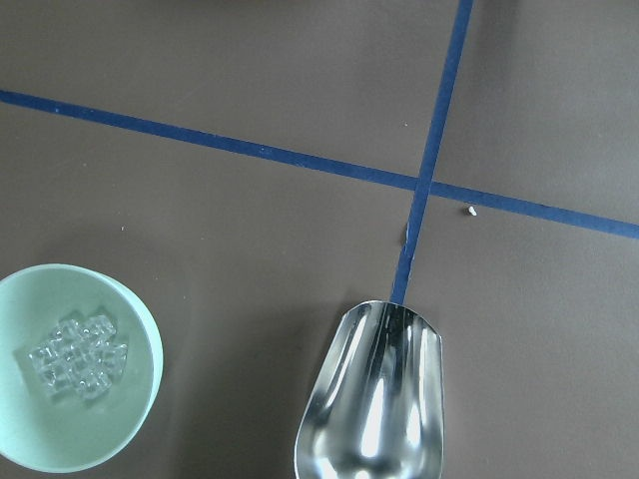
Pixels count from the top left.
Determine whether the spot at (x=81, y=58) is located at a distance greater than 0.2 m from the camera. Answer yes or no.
Yes
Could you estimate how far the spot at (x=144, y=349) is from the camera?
0.343 m
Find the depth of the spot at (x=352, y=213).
0.343 m
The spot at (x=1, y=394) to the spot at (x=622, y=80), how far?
0.503 m
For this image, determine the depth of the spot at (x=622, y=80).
0.333 m
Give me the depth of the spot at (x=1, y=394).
0.331 m
